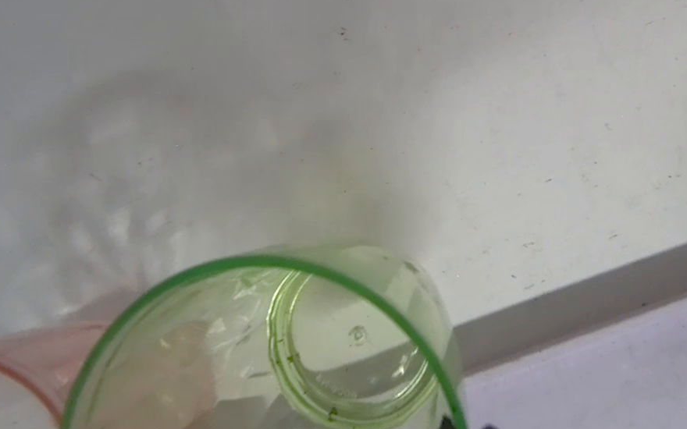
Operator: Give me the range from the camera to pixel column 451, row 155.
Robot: Around 20.0 cm.
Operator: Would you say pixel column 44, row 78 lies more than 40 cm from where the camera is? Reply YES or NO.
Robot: NO.
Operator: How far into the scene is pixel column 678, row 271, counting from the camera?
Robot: Around 18.2 cm.
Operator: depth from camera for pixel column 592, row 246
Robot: Around 18.9 cm.
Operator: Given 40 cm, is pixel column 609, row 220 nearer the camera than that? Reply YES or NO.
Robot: YES.
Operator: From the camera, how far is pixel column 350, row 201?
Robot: Around 21.1 cm.
